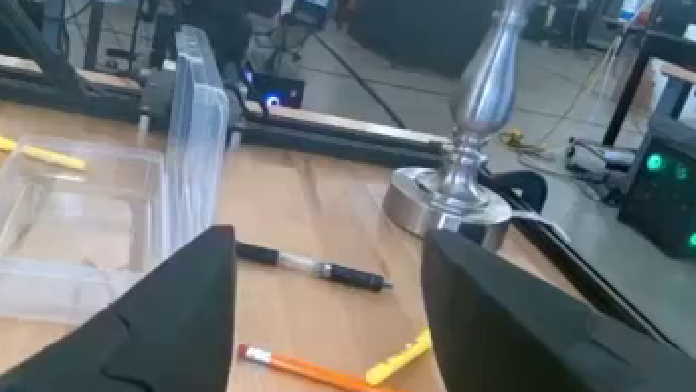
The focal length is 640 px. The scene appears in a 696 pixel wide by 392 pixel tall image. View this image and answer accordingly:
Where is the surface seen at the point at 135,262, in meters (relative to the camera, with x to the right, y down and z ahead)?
(-0.157, 0.049, 0.462)

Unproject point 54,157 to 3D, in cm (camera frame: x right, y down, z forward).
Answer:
(-26.9, -3.5, 56.0)

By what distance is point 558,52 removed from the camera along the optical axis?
4392mm

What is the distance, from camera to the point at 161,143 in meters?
0.693

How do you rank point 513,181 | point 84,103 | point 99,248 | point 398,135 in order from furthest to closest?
1. point 398,135
2. point 513,181
3. point 84,103
4. point 99,248

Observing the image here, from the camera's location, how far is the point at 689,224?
326.2 cm

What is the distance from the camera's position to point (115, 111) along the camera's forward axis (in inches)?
28.32

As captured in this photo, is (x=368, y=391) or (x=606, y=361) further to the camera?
(x=368, y=391)

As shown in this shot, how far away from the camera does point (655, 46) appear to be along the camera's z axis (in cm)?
378.8

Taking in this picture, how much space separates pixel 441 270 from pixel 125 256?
40.6cm

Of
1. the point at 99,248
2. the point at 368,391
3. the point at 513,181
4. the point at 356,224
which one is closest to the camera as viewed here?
the point at 368,391

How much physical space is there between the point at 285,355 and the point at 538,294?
1.137 ft

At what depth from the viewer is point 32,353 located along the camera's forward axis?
34.5 centimetres

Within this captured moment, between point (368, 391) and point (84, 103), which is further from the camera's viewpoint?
point (84, 103)

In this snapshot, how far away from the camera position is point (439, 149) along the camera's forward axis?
88.5cm

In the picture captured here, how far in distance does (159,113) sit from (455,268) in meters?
0.673

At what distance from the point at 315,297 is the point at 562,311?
1.364ft

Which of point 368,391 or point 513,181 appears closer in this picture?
point 368,391

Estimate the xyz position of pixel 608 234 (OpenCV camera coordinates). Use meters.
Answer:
(1.297, 0.188, 3.436)

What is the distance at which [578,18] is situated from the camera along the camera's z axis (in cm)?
430.7

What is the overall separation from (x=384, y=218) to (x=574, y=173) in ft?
11.604

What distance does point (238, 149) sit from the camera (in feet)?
2.430
